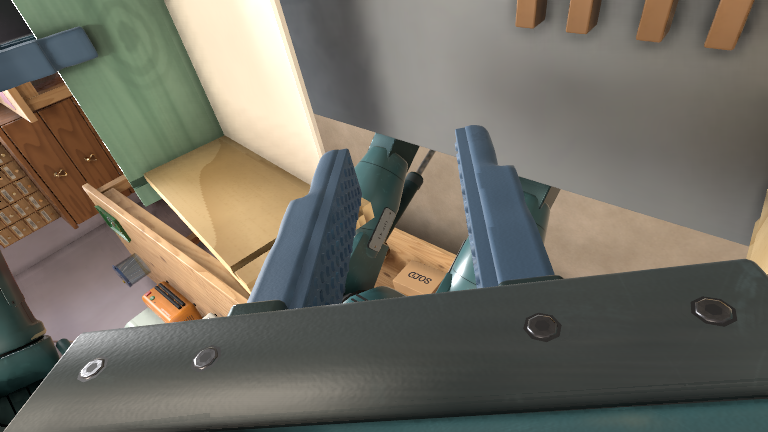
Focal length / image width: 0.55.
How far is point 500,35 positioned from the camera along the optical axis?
235 millimetres

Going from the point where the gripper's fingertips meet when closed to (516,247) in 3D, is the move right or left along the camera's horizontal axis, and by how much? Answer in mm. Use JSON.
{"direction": "right", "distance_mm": 20}

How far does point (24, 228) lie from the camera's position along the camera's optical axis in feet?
7.025

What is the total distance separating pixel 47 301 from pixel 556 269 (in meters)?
2.489

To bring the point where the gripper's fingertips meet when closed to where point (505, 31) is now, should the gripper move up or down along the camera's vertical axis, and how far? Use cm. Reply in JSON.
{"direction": "up", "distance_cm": 8.1}

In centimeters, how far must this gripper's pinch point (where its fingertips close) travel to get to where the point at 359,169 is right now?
61.4

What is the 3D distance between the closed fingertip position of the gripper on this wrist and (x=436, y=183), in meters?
1.429

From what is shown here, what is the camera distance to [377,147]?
30.24 inches

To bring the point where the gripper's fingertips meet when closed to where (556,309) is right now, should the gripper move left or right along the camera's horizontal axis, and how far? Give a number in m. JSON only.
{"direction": "right", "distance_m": 0.016}

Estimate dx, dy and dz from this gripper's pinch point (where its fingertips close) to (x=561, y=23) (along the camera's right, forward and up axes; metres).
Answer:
(0.080, 0.060, 0.077)

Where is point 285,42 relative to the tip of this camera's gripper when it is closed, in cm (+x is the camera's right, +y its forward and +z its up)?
(-5.8, 6.9, 7.1)

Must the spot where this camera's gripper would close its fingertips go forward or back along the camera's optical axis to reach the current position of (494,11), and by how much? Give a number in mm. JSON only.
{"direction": "forward", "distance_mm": 78}

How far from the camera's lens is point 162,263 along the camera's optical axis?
67.93 inches

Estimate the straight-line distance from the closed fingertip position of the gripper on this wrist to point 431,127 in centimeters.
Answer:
16.4

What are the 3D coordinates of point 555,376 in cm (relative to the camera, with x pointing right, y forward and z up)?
(2.1, 5.2, -1.9)

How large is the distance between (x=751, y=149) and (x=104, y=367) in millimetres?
250

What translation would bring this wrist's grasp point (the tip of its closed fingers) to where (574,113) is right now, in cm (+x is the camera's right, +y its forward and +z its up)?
(9.7, 8.3, 3.7)

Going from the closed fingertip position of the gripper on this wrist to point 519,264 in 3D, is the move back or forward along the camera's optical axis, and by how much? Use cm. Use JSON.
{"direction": "back", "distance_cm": 6.7}

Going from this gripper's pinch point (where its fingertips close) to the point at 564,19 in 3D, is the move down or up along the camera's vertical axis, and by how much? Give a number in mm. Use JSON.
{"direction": "up", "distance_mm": 78}

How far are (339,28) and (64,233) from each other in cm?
292.7
